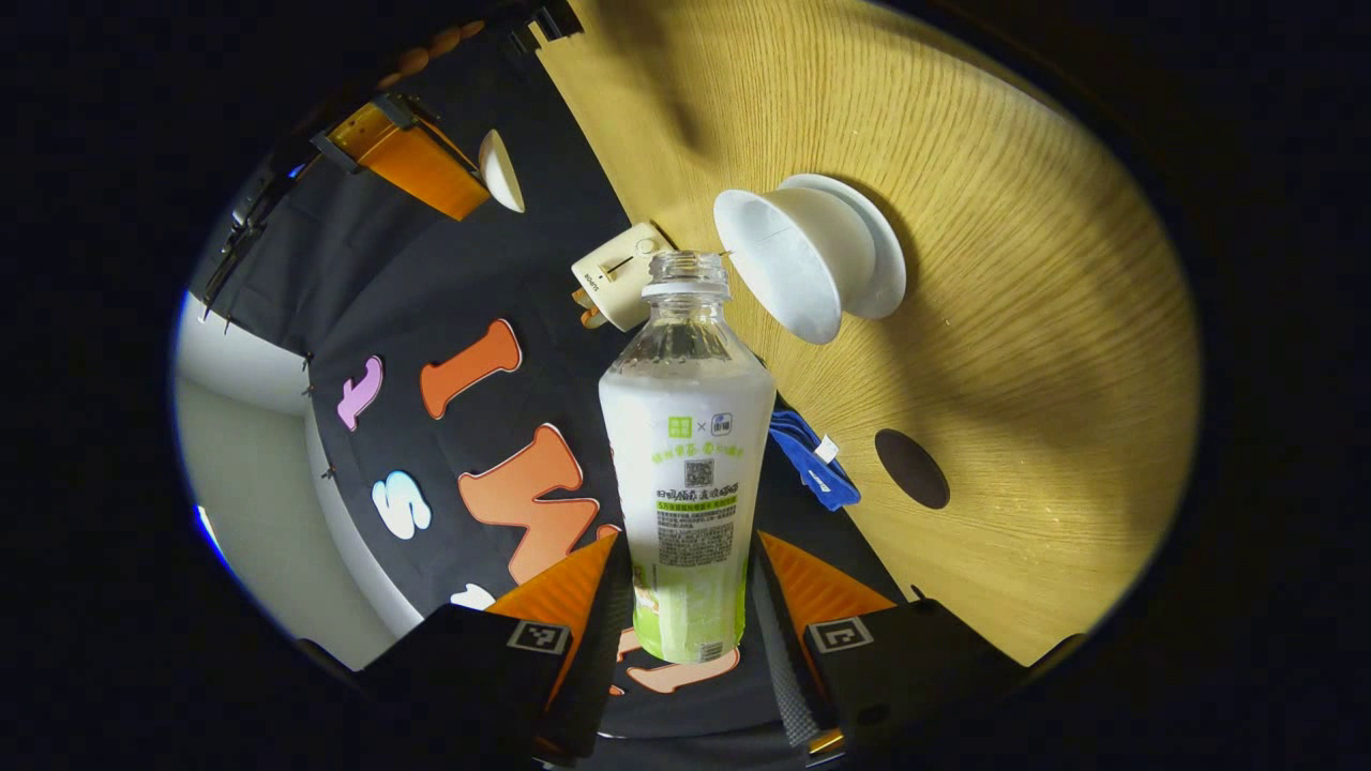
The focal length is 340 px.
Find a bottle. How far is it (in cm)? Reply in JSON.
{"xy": [687, 450], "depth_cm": 9.1}
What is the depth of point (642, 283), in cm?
49.2
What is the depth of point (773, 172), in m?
0.141
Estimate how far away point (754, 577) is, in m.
0.111
